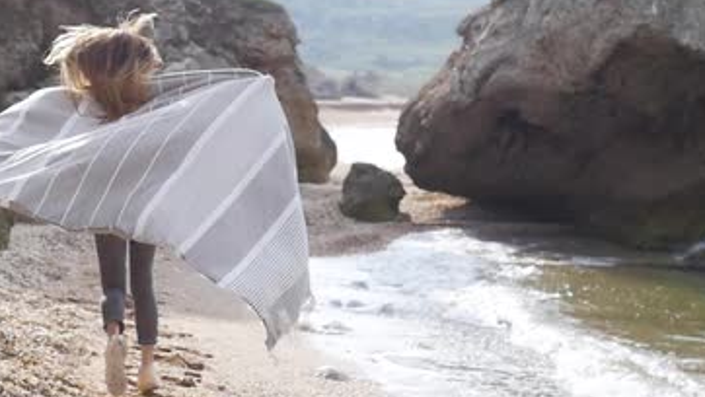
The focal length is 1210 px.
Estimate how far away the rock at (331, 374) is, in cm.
768.4
